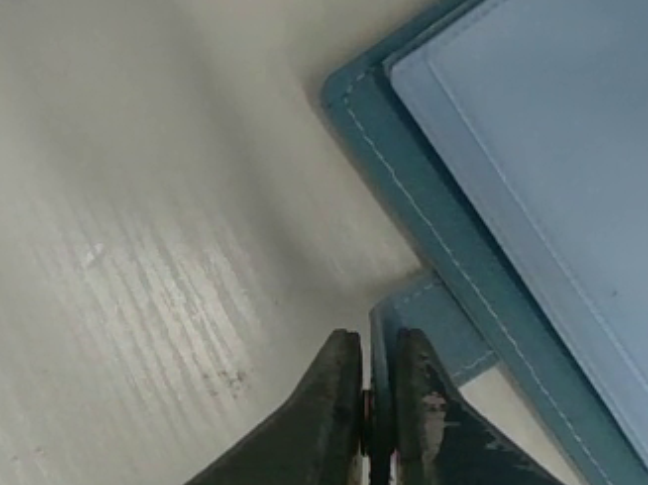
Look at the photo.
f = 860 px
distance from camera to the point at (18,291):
0.17 metres
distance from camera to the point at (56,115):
0.16 metres
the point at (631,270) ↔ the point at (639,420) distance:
0.03 metres
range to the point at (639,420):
0.16 metres
